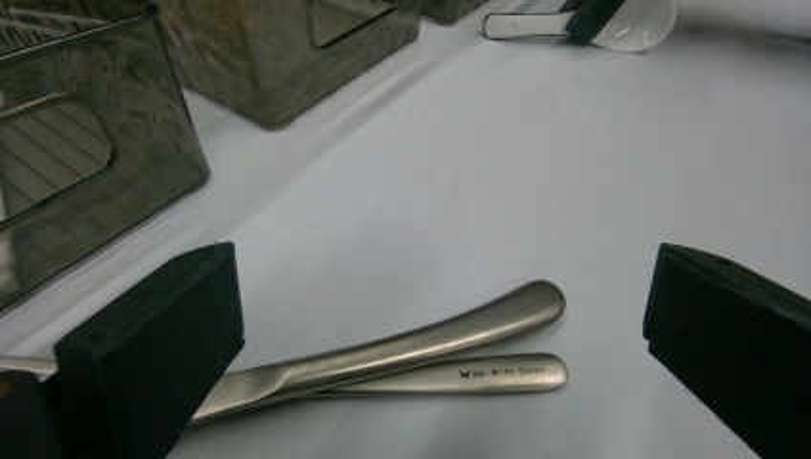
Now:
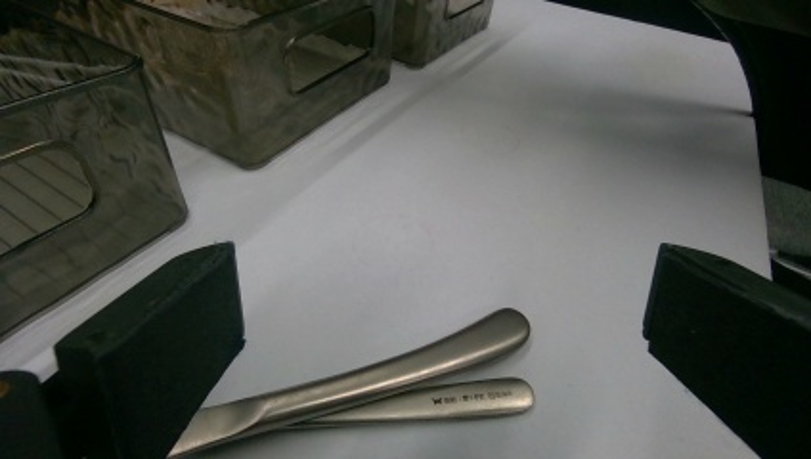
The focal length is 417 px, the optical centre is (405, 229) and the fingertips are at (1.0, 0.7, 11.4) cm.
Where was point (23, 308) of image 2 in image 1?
[49, 266]
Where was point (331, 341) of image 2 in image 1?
[355, 309]
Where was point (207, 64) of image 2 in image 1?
[227, 16]
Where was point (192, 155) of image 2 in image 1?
[213, 114]
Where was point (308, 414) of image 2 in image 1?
[331, 383]
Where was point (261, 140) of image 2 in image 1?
[283, 99]
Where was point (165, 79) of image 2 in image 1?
[184, 33]
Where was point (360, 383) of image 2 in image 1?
[385, 353]
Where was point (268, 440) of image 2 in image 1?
[291, 408]
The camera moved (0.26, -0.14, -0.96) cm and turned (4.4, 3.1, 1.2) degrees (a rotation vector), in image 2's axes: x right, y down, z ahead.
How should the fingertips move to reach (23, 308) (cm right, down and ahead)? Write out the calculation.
In image 1: (49, 266)
Lens distortion: small
With the camera's turn undone = (49, 266) rotated by (-4.4, -3.1, -1.2) degrees = (5, 309)
Disparity in x = 5 - 23 = -18 px
Pixels from centre = 5 - 405 = -400 px
Depth = (focal length * move right - pixels from centre * move ahead) / disparity = (417 * 0.26 - (-400) * (-0.96)) / (-18) = (108.42 - 384) / (-18) = -275.58 / (-18) = 15.3 cm
Right of the camera ≈ -14.2 cm
Down from the camera ≈ 2.9 cm
From the fingertips = (right, down, depth) - fingertips = (-14.2, 2.9, 15.3) - (1.0, 0.7, 11.4) = (-15.2, 2.2, 3.9) cm
Would closing now pinch that exact spot? no
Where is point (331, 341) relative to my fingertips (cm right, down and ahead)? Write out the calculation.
In image 1: (355, 309)
Lens distortion: small
With the camera's turn undone = (355, 309) rotated by (-4.4, -3.1, -1.2) degrees = (333, 345)
Disparity in y = 345 - 341 = 4 px, too small to triangulate
Estimated depth ≈ 16.5 cm
Right of the camera = (x - centre x) * depth / focal length = (331 - 405) * 16.5 / 417 = -2.9 cm
Down from the camera = (y - centre y) * depth / focal length = (341 - 229) * 16.5 / 417 = 4.4 cm
From the fingertips = (right, down, depth) - fingertips = (-2.9, 4.4, 16.5) - (1.0, 0.7, 11.4) = (-3.9, 3.7, 5.1) cm
Would closing now pinch that exact spot? no
